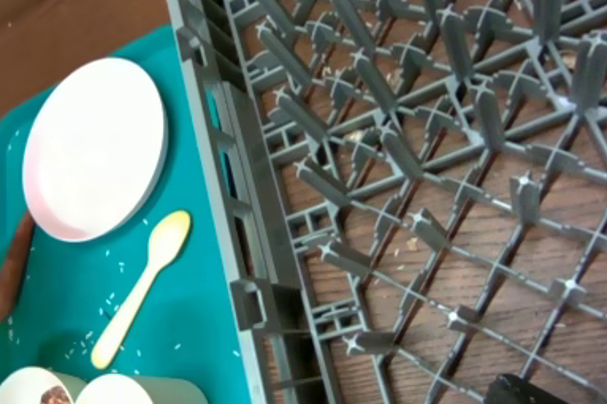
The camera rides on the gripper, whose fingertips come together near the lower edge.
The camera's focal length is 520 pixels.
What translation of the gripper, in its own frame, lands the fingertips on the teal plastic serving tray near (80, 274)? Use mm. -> left by 154 mm, down by 192 mm, forward by 355 mm
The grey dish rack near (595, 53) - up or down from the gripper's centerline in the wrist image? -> up
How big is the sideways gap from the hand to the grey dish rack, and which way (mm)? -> right by 173 mm
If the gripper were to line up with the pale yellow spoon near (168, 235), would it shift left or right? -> left
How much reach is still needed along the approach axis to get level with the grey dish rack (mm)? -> 186 mm
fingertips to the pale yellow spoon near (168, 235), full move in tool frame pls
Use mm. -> left by 61 mm, down by 133 mm, forward by 326 mm
